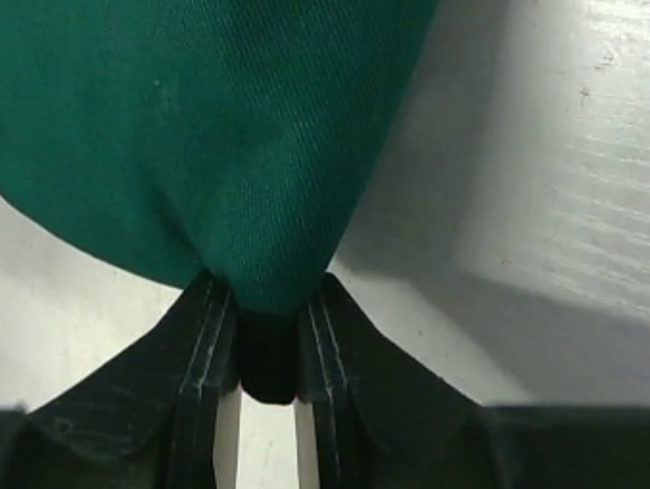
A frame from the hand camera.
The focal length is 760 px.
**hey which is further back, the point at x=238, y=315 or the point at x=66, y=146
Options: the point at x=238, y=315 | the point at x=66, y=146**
the point at x=66, y=146

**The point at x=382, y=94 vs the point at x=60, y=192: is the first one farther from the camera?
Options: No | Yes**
No

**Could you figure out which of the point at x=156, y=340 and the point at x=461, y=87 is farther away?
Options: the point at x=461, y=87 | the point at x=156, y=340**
the point at x=461, y=87

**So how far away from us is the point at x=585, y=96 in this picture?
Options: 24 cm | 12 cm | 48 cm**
12 cm

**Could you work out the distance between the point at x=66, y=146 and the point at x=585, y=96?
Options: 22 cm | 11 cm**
11 cm

